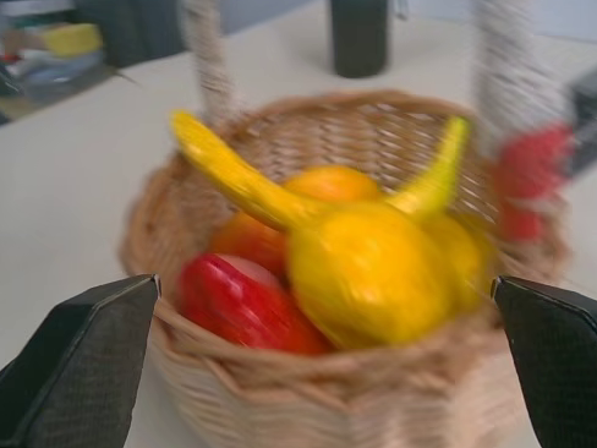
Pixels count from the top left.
What's the additional depth of the spot at <291, 291> compared with the spot at <526, 107>? Tell me briefly.
Answer:
Just about 7.1 centimeters.
Tell which is farther away: the spot at <399, 171> or the spot at <118, 294>. Tell me briefly.
Answer:
Probably the spot at <399, 171>.
closer to camera: the spot at <135, 242> or the spot at <497, 178>? Tell me briefly.
Answer:
Closer: the spot at <497, 178>
distance the spot at <291, 291> and the spot at <399, 171>
Tell me briefly.
Answer:
About 14.3 centimeters apart.
